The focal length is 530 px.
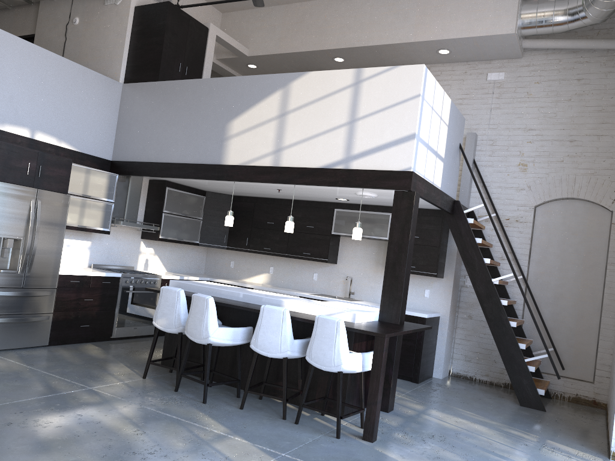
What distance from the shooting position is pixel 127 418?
13.4 ft

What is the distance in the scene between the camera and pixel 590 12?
646 centimetres

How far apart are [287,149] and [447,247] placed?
279 cm

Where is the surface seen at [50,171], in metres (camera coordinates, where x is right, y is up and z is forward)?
(-2.89, 0.76, 5.99)

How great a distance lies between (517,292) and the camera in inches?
287

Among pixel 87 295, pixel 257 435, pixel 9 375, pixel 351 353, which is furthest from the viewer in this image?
pixel 87 295

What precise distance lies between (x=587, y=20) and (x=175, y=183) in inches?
235

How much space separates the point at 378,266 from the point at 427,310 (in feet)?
3.15

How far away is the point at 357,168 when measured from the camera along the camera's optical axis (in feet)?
18.5

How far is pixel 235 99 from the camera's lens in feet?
21.3

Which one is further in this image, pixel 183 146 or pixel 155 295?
pixel 155 295

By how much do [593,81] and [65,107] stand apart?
6.90 meters

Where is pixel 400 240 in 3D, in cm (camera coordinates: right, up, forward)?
(93, -2, 531)

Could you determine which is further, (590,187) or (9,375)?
(590,187)

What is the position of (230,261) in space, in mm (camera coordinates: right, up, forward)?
(-1319, -391, 9170)

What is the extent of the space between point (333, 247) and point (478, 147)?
2568mm

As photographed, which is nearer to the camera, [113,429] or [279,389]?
[113,429]

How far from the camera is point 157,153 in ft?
23.1

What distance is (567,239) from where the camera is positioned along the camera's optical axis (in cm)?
712

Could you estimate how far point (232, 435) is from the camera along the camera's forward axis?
4009 millimetres

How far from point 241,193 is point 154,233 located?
4.87ft

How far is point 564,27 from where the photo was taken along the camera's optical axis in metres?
6.85

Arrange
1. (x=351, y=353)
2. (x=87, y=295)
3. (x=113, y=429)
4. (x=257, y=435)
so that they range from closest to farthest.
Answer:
(x=113, y=429) < (x=257, y=435) < (x=351, y=353) < (x=87, y=295)
